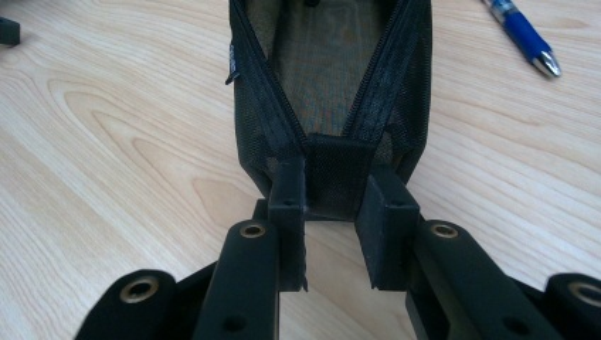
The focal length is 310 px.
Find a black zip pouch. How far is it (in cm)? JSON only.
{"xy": [330, 57], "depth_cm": 21.2}
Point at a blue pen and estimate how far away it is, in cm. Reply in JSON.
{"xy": [535, 48], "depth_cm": 18.5}
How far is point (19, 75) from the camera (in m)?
0.258
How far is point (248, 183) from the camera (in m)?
0.175
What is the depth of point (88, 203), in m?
0.183
